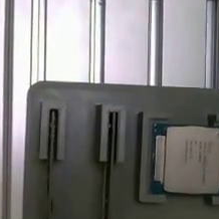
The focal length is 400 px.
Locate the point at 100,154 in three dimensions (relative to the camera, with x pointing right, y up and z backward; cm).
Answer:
(-0.6, -2.7, -24.2)

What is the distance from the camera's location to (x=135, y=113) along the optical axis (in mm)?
269

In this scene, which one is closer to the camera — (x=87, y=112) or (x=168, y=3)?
(x=87, y=112)

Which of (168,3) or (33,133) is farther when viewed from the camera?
(168,3)

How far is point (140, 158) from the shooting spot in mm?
266

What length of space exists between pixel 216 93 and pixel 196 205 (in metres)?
0.08

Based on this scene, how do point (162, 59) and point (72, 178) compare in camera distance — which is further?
point (162, 59)

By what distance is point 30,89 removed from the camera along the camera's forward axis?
0.26 m

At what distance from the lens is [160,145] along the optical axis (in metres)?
0.26

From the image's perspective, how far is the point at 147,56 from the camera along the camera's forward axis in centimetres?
28.0

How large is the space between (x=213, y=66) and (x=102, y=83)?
0.08 metres

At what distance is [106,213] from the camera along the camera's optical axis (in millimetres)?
260

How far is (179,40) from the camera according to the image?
0.937 feet

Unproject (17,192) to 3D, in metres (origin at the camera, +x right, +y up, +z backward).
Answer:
(-0.061, -0.056, -0.257)

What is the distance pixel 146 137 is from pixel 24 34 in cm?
10.5

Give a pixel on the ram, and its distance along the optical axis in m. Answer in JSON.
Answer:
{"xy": [106, 197], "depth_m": 0.260}

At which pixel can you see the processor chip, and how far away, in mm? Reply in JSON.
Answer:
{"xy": [193, 160], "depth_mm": 260}

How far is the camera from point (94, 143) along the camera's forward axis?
10.31 inches

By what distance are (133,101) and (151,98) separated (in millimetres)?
12
